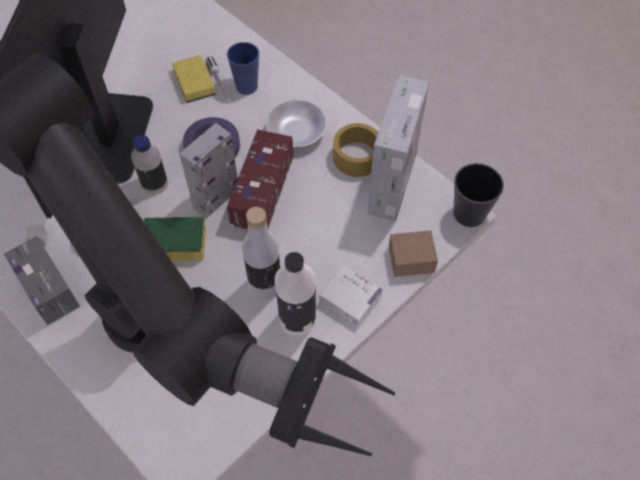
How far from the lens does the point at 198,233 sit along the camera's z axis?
4.554 ft

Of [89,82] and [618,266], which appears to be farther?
[618,266]

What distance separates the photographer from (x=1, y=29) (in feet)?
5.606

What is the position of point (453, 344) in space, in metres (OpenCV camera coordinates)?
(0.375, 0.293, 2.150)

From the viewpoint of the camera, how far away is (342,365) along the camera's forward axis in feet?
3.055

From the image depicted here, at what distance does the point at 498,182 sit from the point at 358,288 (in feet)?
1.053

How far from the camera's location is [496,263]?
2.284 m

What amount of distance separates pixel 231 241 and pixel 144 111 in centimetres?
36.3

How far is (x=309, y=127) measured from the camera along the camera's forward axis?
155.9 centimetres

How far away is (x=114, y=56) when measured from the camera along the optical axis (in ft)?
5.467

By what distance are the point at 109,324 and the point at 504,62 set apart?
1.905m

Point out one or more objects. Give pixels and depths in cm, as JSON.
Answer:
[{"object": "box", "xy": [210, 169], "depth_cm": 135.6}]

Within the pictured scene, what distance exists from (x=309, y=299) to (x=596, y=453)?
3.797ft

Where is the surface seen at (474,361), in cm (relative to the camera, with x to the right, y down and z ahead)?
(42.9, 33.7, 212.3)

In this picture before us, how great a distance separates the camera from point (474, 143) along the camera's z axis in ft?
8.255

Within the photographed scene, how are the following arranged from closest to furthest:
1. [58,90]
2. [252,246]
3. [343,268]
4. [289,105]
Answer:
[58,90]
[252,246]
[343,268]
[289,105]

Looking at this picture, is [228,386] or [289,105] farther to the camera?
[289,105]

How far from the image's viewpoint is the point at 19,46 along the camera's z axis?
3.788 feet
